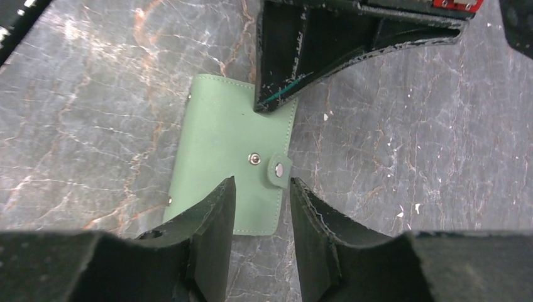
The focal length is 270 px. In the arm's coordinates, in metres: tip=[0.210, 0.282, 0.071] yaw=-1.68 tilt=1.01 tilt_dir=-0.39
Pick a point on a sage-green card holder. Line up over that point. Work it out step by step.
Sage-green card holder: pixel (234, 138)
Going straight down, the gripper lands at: (228, 178)
Gap right in the picture: about -0.004 m
Gap up in the picture: about 0.028 m
Picture right, in the arm's axes = (cos(yaw), sin(yaw)) = (cos(-1.68), sin(-1.68)) = (-0.109, -0.994)
Picture up, in the arm's axes = (-sin(yaw), cos(yaw)) = (0.994, -0.109)
Move = gap right * picture right + gap up * picture up = -0.004 * (-0.109, -0.994) + 0.028 * (0.994, -0.109) = (0.028, 0.001) m
New position = tip + move = (0.210, 0.282) + (0.028, 0.001) = (0.238, 0.283) m
Distance to move = sqrt(0.028^2 + 0.001^2) = 0.028 m
Already lined up (within 0.02 m)? 0.028 >= 0.02, so no
